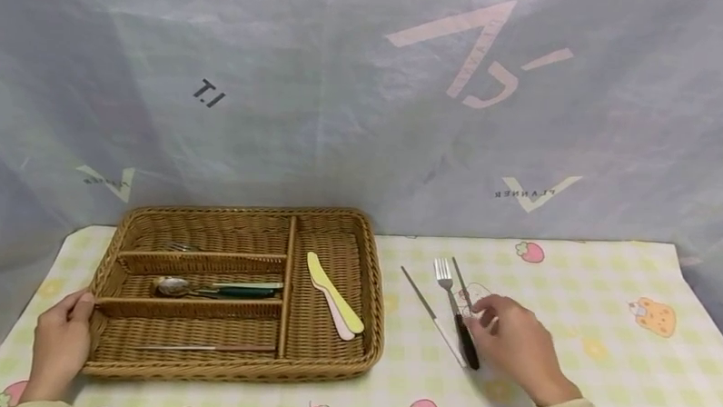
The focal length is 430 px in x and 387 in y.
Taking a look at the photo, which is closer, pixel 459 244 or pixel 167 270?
pixel 167 270

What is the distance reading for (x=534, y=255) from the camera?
0.733 metres

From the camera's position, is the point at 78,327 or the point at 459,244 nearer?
the point at 78,327

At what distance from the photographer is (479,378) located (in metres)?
0.571

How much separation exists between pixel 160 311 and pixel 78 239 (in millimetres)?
241

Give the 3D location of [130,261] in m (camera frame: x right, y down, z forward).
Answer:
(-0.353, 0.098, 0.632)

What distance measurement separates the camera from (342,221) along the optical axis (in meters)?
0.720

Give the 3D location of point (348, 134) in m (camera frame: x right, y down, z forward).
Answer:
(-0.016, -0.094, 0.523)

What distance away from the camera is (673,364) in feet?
1.993

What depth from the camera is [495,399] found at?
54.9cm

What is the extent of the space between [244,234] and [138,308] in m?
0.208

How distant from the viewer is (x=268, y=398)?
53.1 centimetres

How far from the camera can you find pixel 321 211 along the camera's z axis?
704 mm

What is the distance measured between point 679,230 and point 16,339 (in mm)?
1000

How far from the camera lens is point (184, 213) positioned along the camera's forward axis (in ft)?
2.290

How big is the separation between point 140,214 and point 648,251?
2.758ft

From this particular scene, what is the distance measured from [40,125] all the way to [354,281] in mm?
492

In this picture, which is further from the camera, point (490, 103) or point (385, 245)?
point (385, 245)

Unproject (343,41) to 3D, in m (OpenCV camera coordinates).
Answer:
(-0.018, -0.175, 0.419)

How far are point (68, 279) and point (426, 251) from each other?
571 mm

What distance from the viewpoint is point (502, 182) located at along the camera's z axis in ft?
2.104

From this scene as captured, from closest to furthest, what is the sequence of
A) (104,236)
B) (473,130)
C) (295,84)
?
(295,84) → (473,130) → (104,236)

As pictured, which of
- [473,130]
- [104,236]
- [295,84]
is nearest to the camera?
[295,84]
